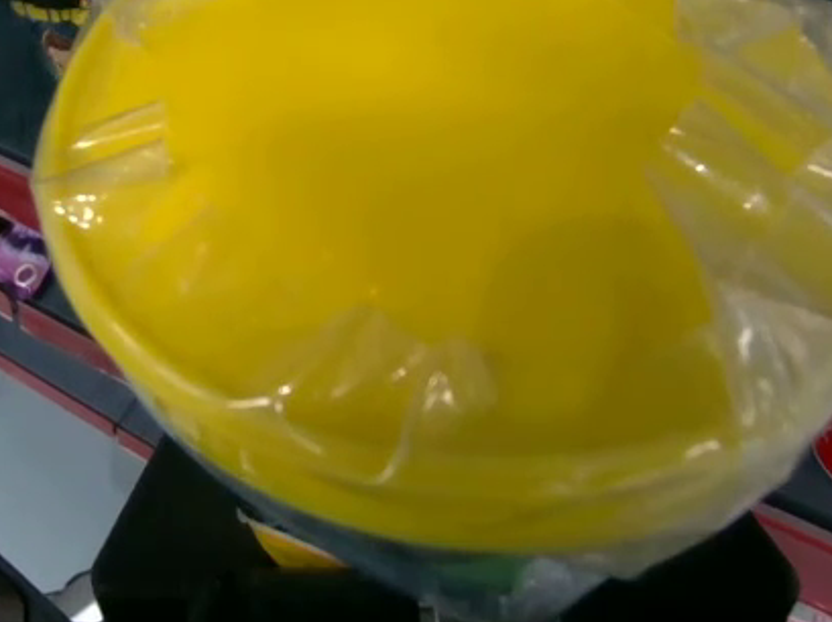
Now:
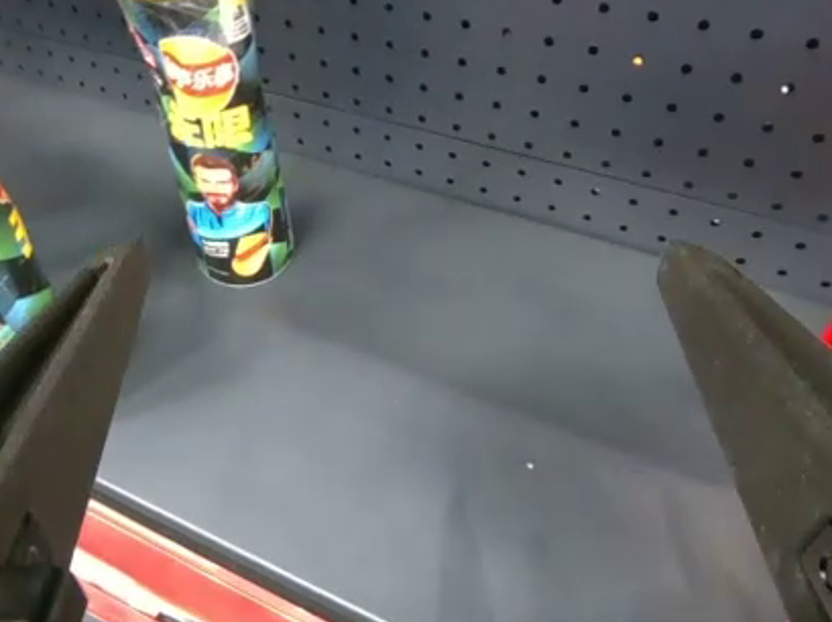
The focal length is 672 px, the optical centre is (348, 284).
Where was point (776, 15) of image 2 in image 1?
out of view
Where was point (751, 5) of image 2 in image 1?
out of view
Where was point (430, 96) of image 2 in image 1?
out of view
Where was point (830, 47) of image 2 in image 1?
out of view
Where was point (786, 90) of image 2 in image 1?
out of view
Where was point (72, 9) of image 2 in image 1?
out of view
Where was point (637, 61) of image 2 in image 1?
out of view
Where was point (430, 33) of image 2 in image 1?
out of view
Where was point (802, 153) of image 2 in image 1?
out of view
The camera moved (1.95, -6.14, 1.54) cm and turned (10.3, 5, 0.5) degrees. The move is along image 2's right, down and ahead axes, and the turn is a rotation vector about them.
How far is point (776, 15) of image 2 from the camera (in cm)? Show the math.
In image 1: out of view, so can't triangulate
Estimated depth ≈ 32.4 cm
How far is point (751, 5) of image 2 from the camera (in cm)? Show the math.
In image 1: out of view, so can't triangulate
Estimated depth ≈ 32.6 cm
